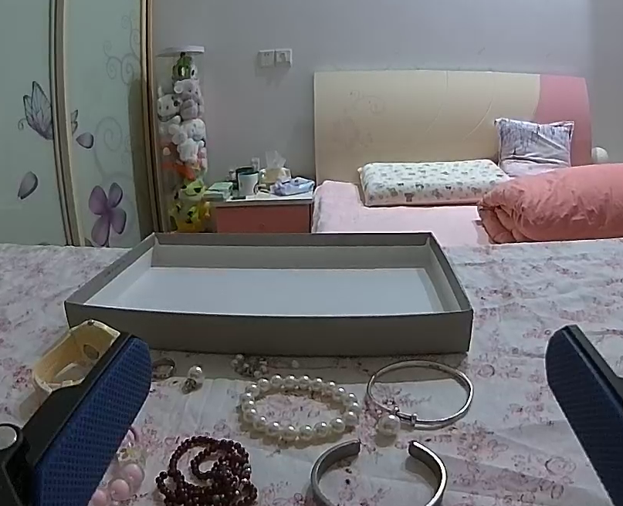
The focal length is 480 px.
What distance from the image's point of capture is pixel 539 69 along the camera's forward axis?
2.155 m

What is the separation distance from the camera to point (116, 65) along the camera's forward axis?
6.326 feet

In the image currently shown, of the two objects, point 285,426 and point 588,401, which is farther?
point 285,426

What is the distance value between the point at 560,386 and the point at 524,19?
2.563 meters

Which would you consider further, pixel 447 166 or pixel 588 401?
pixel 447 166

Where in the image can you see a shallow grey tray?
[272,334]

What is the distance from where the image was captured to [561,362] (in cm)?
9.4

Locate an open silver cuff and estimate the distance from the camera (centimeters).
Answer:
(377,490), 21.8 centimeters

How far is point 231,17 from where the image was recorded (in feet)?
7.128

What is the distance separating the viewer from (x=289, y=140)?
234.3 cm

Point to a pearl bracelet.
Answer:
(298, 407)

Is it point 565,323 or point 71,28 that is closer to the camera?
point 565,323

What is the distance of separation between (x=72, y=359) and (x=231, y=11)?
2258 mm

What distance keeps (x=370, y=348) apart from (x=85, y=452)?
0.277 meters

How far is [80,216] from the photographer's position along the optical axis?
1680 mm

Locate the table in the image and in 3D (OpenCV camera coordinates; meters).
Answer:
[620,352], at (0.231, 0.083, 0.303)

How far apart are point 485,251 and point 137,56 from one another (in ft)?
7.044

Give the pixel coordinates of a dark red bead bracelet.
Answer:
[206,476]

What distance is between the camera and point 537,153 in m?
2.098

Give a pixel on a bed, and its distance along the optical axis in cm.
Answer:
(505,198), 136.8 cm

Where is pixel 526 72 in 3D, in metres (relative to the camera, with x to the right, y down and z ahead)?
(1.114, -0.920, 2.165)

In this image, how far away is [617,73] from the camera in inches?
83.47

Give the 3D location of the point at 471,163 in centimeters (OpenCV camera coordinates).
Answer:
(76.7, -42.5, 217.4)
